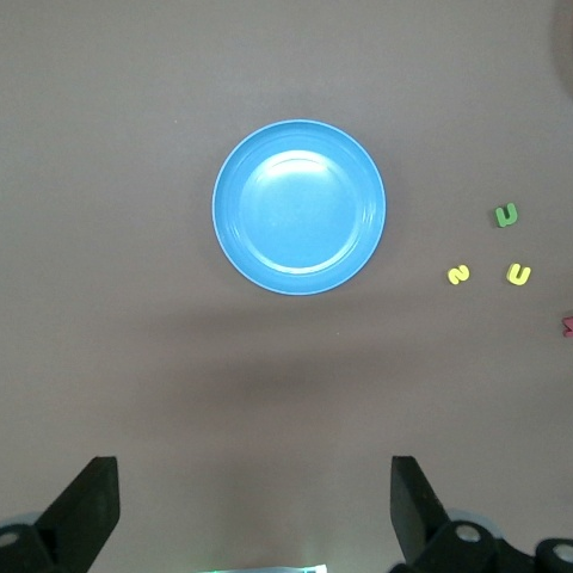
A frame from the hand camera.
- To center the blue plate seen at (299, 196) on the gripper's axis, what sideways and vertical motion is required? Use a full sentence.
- To face the blue plate head-on, the hand should translate 2.5 cm to the right and 14.0 cm up.
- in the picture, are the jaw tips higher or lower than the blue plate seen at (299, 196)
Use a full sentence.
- In the picture, the jaw tips appear lower than the blue plate seen at (299, 196).
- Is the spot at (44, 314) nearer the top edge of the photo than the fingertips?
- Yes.
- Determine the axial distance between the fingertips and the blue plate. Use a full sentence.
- Projected onto the approach axis, the distance from the fingertips to the blue plate comes to 39.1 cm.
